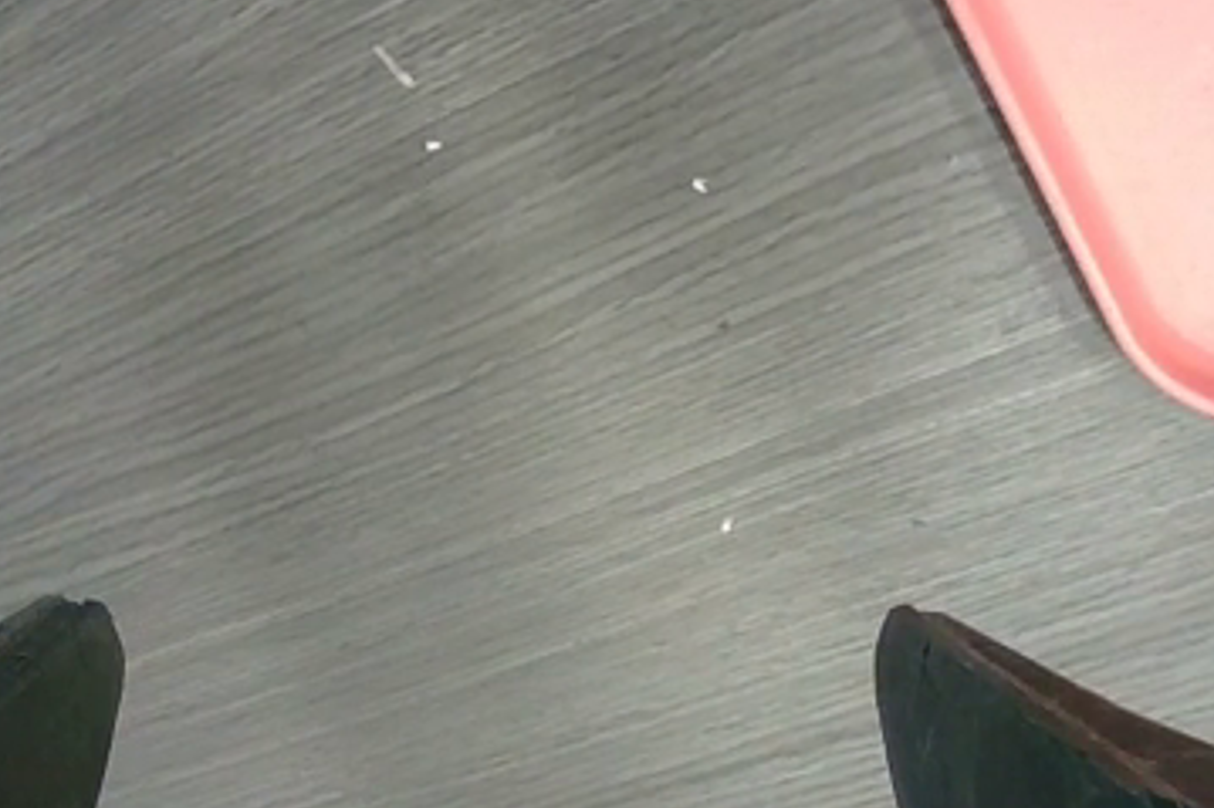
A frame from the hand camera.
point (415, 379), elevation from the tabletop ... 0.0 centimetres
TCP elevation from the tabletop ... 14.0 centimetres
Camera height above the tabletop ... 27.2 centimetres
